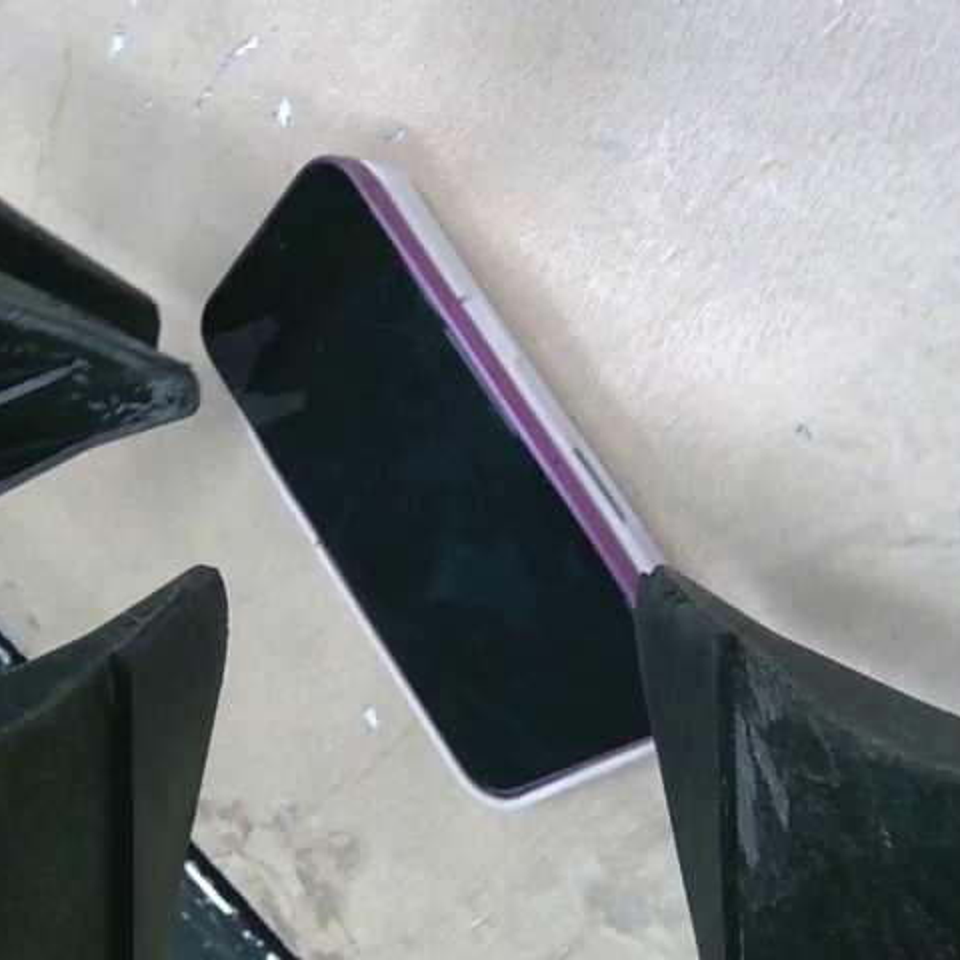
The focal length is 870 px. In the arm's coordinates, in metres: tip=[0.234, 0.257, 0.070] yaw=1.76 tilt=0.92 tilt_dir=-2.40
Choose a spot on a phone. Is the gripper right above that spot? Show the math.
Phone: pixel (485, 549)
Spot straight below the gripper: (548, 540)
Gap right in the image ≈ -0.016 m
Gap up in the image ≈ -0.003 m
Image right, in the arm's axes = (cos(yaw), sin(yaw)) = (cos(1.76), sin(1.76)) = (-0.188, 0.982)
Image up, in the arm's axes = (-sin(yaw), cos(yaw)) = (-0.982, -0.188)
Move = gap right × image right + gap up × image up = -0.016 × (-0.188, 0.982) + (-0.003) × (-0.982, -0.188) = (0.006, -0.015) m
Goal = tip + move = (0.234, 0.257) + (0.006, -0.015) = (0.240, 0.242) m
Length of the move = √(0.006² + (-0.015)²) = 0.016 m
Lined up (within 0.02 m)? 0.016 < 0.02, so yes
